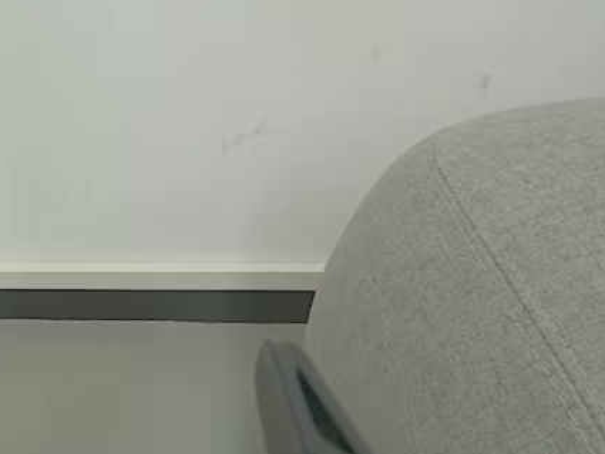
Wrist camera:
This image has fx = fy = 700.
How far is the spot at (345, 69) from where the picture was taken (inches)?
Around 23.9 inches.
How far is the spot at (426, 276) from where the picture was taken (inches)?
Around 12.0 inches.
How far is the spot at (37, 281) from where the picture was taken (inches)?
Around 25.9 inches.
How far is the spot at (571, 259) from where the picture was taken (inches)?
Around 10.5 inches.
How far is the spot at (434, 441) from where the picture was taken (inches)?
Around 10.0 inches.
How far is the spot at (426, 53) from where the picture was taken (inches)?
Around 24.1 inches.
